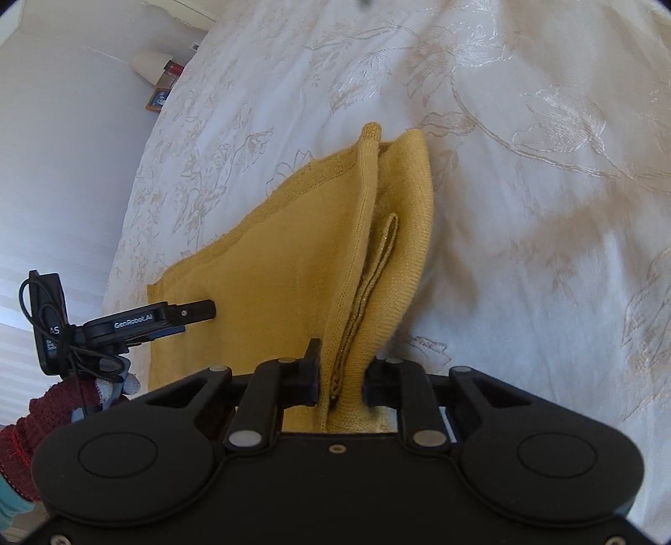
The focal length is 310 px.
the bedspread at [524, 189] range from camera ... 11.2 cm.
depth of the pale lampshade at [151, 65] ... 120.7 cm.
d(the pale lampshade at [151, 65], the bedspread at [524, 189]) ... 195.8 cm.
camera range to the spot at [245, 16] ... 59.0 cm.
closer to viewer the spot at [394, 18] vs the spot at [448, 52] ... The spot at [448, 52].
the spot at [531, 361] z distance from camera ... 10.0 cm.
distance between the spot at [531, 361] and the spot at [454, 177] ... 9.1 cm.
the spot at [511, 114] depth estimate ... 12.0 cm.
